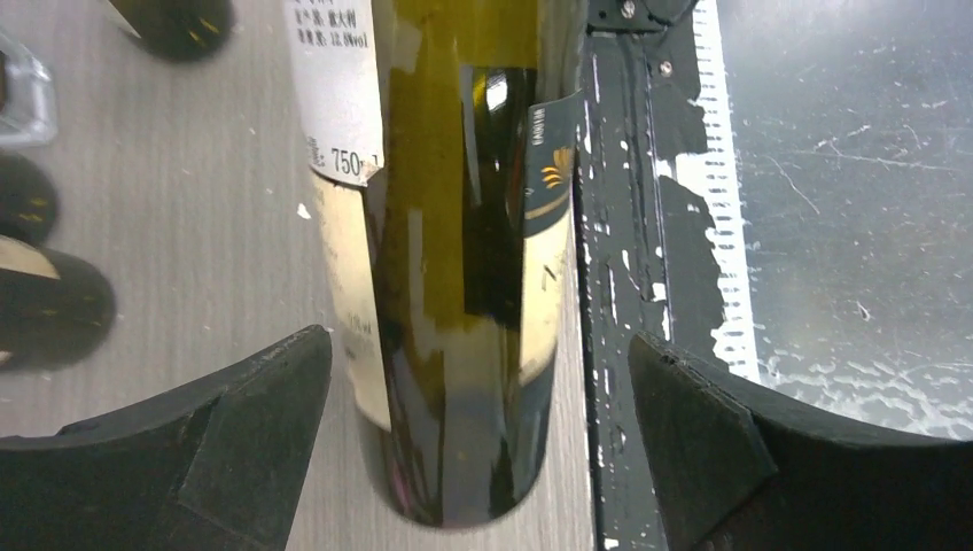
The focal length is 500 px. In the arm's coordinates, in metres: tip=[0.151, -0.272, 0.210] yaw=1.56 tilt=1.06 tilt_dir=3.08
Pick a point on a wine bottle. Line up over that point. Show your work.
Wine bottle: at (180, 28)
Where the gripper would land: (477, 337)
Offset right in the image ~ -0.179 m
Offset up in the image ~ 0.203 m
Image right, in the arm's axes = (cos(yaw), sin(yaw)) = (cos(1.56), sin(1.56)) = (0.011, 1.000)
Image up, in the arm's axes = (-sin(yaw), cos(yaw)) = (-1.000, 0.011)
Move = offset right * image right + offset up * image up = -0.179 * (0.011, 1.000) + 0.203 * (-1.000, 0.011) = (-0.205, -0.177) m
Goal = tip + move = (0.151, -0.272) + (-0.205, -0.177) = (-0.054, -0.449) m
Distance to move = sqrt((-0.205)**2 + (-0.177)**2) = 0.271 m
Lined up to begin with (within 0.02 m)? 0.271 >= 0.02, so no
